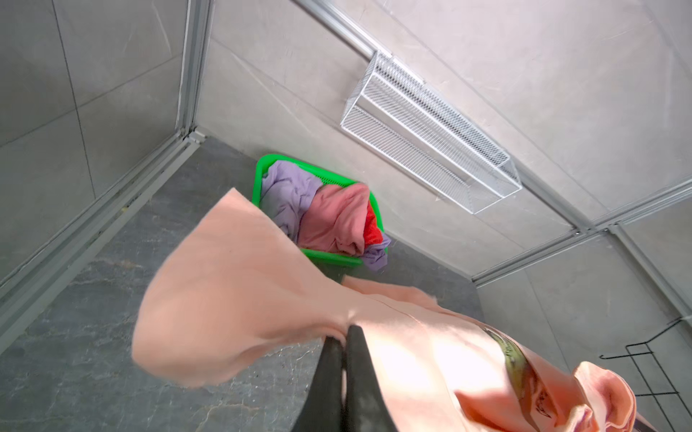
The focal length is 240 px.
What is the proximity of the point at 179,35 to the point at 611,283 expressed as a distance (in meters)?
1.262

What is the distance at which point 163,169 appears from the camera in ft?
1.876

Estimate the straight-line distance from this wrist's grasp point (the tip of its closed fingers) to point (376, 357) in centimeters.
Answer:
1.9

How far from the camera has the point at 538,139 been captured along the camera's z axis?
622mm

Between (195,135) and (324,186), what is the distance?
1.247 ft

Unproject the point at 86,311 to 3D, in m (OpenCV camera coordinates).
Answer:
(-0.397, 0.148, 0.372)

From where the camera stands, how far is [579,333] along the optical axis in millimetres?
726

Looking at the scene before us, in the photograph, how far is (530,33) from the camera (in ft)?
1.578

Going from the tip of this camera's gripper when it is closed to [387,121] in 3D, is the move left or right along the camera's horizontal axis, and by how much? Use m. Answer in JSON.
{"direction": "right", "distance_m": 0.102}

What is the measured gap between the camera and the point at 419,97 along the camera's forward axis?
0.529m

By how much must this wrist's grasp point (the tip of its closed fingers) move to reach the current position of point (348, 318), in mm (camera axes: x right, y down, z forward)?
(2, -8, 6)

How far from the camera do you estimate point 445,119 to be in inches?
22.17

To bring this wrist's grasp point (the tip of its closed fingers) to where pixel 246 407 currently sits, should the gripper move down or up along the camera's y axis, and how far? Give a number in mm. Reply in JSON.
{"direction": "down", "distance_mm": 264}

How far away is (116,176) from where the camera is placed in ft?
1.635

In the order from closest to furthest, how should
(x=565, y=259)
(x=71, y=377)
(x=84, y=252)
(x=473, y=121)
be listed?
(x=71, y=377) < (x=84, y=252) < (x=473, y=121) < (x=565, y=259)

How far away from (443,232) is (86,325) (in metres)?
0.923

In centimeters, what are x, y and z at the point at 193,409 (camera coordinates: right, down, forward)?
(-23.5, 29.2, 37.6)

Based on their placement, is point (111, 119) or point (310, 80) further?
point (310, 80)

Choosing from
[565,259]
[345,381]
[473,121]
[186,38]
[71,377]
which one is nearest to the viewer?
[345,381]

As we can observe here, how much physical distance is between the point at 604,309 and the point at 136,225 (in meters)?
1.205

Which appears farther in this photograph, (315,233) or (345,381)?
(315,233)

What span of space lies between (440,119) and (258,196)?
46.3 cm

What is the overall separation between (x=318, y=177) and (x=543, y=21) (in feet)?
1.897

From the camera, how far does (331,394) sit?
2.46 inches

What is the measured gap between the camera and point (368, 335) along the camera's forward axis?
104mm

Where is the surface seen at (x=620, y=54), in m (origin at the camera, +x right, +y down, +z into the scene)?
(0.554, -0.288, 0.485)

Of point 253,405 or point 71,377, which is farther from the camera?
point 253,405
